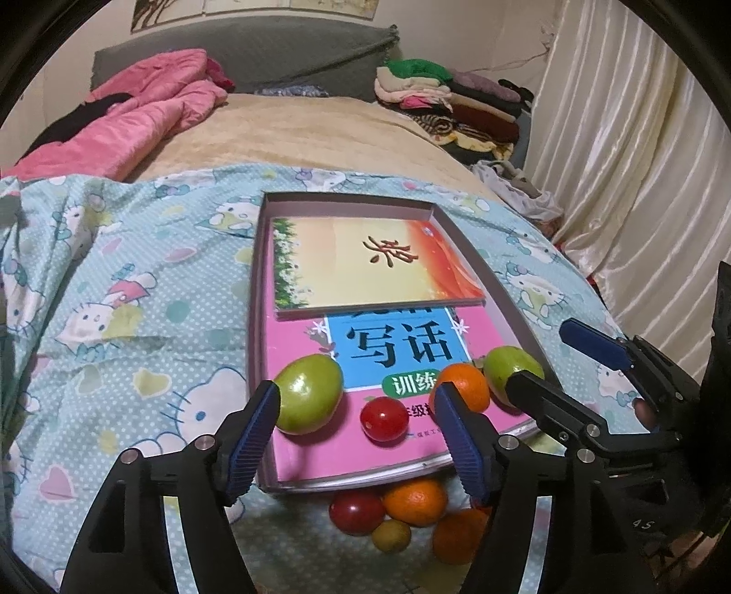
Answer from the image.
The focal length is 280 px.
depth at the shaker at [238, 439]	Not in the image.
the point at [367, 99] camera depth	1.49 m.
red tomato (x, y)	[384, 418]
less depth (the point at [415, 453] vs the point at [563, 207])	The point at [415, 453].
